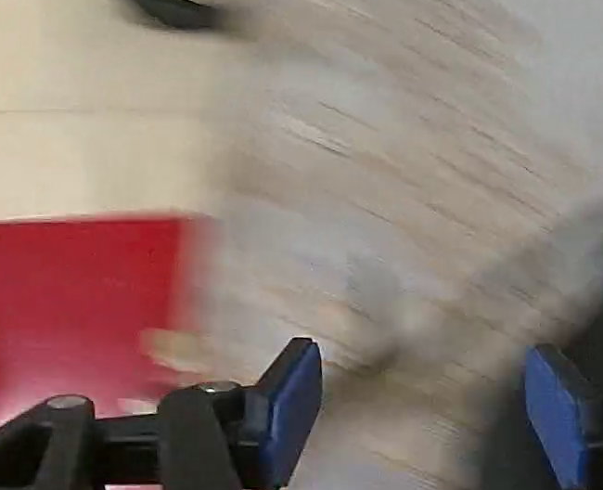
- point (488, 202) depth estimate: 0.311 metres
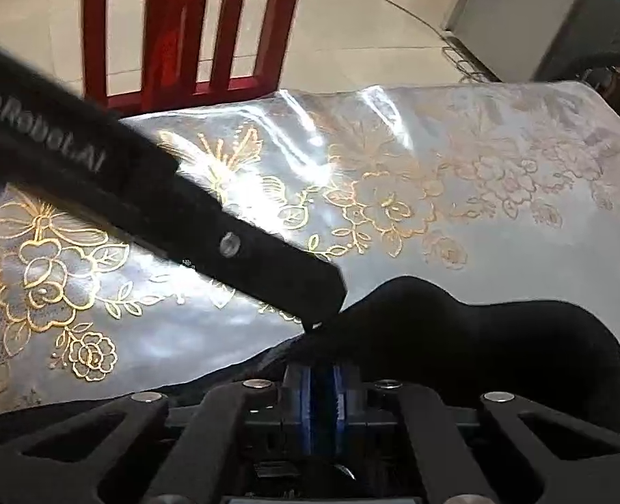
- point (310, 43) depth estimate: 1.809 metres
